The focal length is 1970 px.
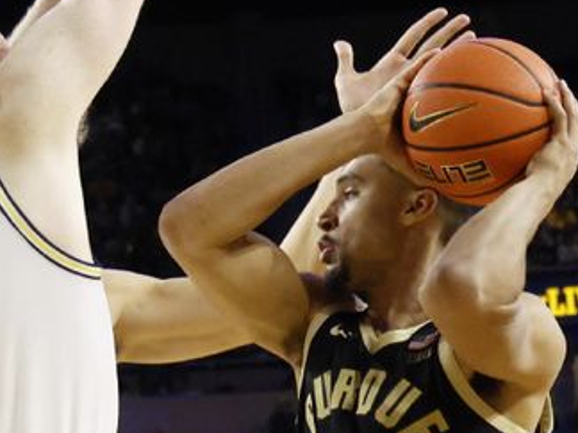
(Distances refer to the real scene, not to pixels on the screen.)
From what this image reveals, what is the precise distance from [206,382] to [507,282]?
22.0 metres

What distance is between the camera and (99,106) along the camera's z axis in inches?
1113

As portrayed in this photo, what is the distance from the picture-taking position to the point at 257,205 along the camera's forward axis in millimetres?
4058

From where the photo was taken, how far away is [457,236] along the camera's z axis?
155 inches

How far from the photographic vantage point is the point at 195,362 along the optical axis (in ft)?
84.9

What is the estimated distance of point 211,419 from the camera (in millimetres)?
25290

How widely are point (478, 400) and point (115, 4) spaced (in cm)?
115

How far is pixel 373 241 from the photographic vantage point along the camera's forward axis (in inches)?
171

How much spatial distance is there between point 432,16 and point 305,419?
39.1 inches

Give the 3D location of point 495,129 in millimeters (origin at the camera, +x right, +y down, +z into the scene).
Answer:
(412, -176, 4000)

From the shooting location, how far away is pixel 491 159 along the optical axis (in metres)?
4.01

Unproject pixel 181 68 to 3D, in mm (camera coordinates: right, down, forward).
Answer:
(-1590, -2187, 29104)

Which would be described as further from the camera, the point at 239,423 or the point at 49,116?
the point at 239,423

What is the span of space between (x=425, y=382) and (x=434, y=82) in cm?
62

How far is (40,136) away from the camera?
3.43 m

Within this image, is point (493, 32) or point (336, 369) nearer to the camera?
point (336, 369)

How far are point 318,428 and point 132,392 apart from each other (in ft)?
69.6

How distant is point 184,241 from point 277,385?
853 inches

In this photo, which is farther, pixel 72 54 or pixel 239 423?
pixel 239 423

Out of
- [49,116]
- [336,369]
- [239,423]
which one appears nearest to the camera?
[49,116]

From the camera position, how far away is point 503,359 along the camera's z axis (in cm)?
393

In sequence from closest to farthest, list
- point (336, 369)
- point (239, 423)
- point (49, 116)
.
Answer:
point (49, 116), point (336, 369), point (239, 423)

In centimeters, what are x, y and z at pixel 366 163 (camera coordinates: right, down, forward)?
(17, -12, 434)
